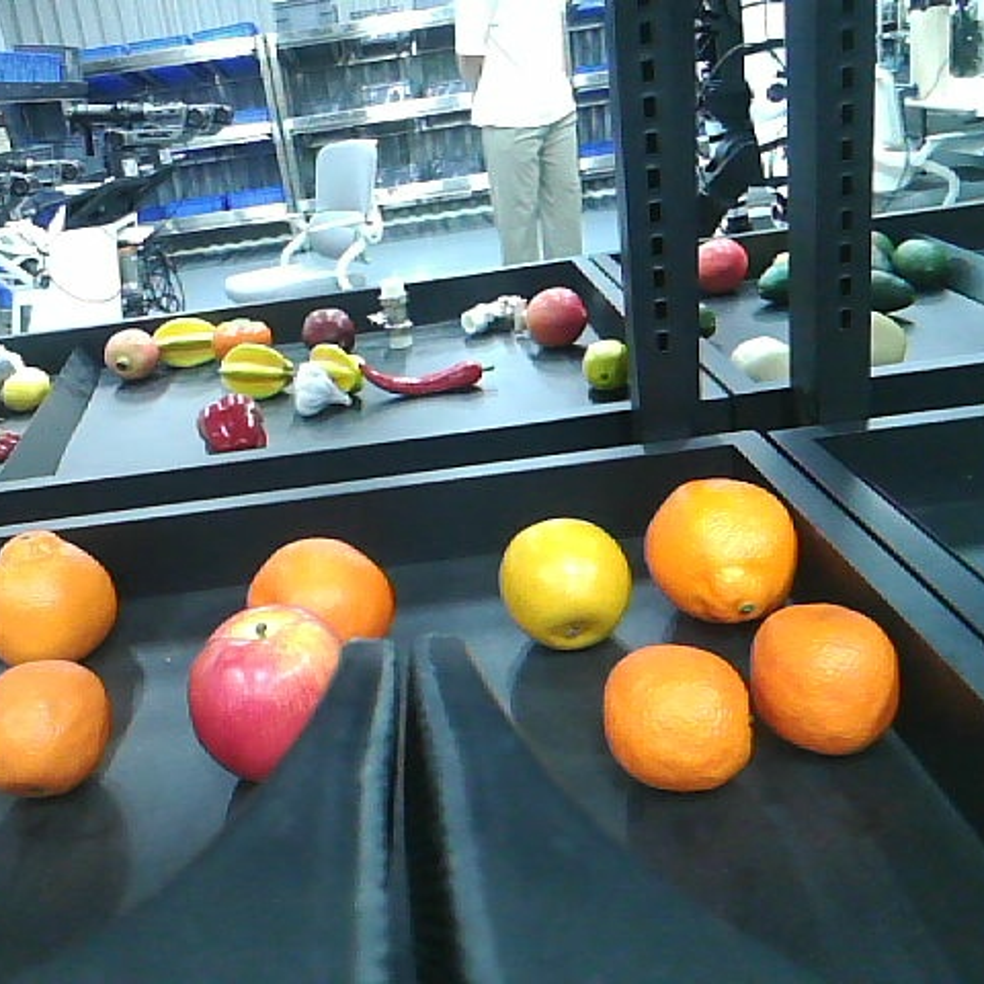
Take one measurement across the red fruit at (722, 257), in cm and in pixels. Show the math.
Physical span ≈ 8.2 cm
Edge pixels: (722, 236), (722, 294)
Span in the image = 294 − 236 = 58 px
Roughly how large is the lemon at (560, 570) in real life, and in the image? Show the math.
Physical span ≈ 8.3 cm
Edge pixels: (537, 524), (596, 641)
Span in the image = √((596 − 537)² + (641 − 524)²) = 131 px
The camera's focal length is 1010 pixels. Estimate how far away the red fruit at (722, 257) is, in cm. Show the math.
Depth = focal length × physical span / span in the image = 1010 × 8.2 / 58 = 142.8 cm
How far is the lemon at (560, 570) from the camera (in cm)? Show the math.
Depth = focal length × physical span / span in the image = 1010 × 8.3 / 131 = 64.0 cm
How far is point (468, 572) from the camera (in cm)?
79.4
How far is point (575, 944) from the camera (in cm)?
6.2
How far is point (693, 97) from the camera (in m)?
0.730
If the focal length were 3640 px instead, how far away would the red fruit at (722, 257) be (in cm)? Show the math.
Depth = focal length × physical span / span in the image = 3640 × 8.2 / 58 = 514.6 cm
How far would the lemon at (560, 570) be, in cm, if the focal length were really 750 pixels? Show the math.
Depth = focal length × physical span / span in the image = 750 × 8.3 / 131 = 47.5 cm
